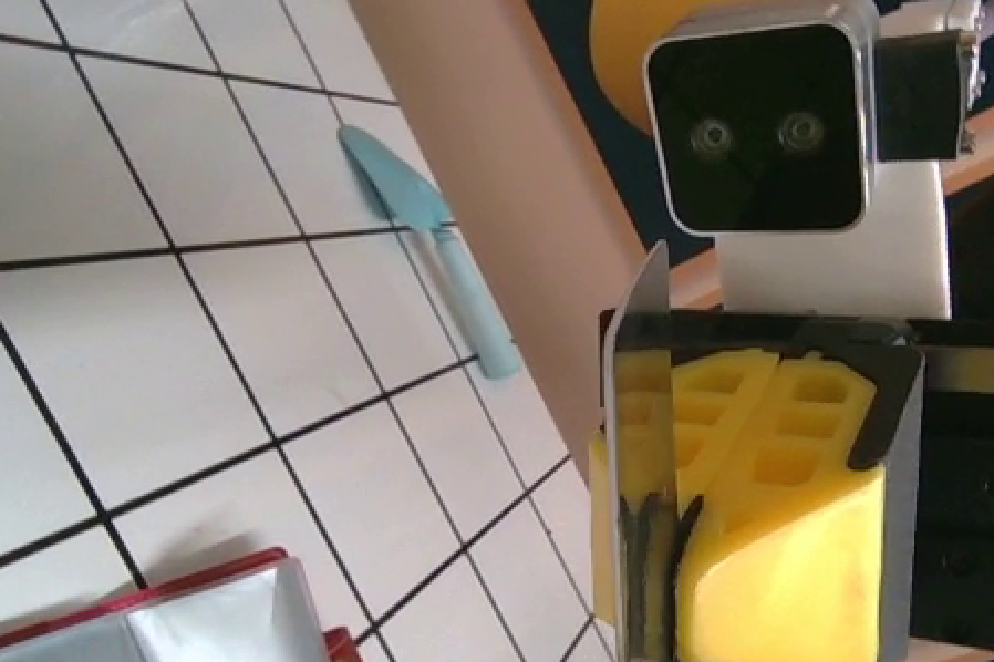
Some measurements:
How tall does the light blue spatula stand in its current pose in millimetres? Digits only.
25
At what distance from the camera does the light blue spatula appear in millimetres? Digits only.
579
